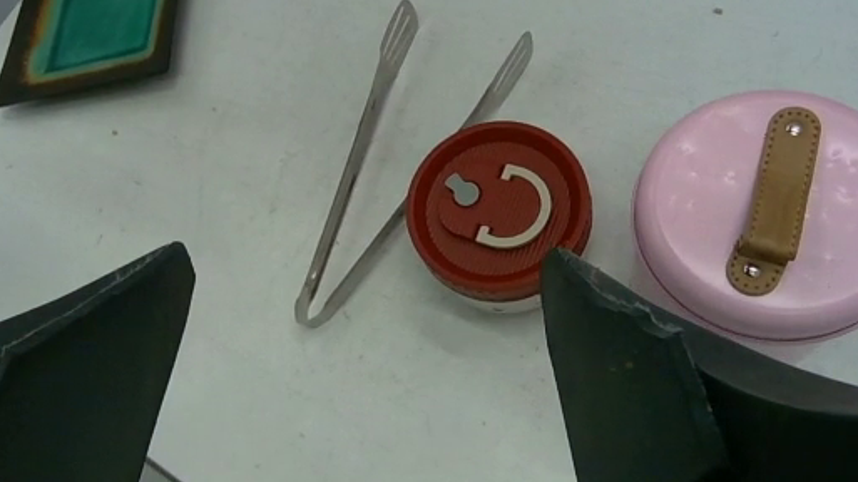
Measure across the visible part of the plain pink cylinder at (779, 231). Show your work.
True size: about 10.4 cm
Endpoints: (779, 92), (779, 340)
Size in pixels = 340 - 92 = 248 px
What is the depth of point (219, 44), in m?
0.629
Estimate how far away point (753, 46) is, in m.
0.471
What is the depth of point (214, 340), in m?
0.500
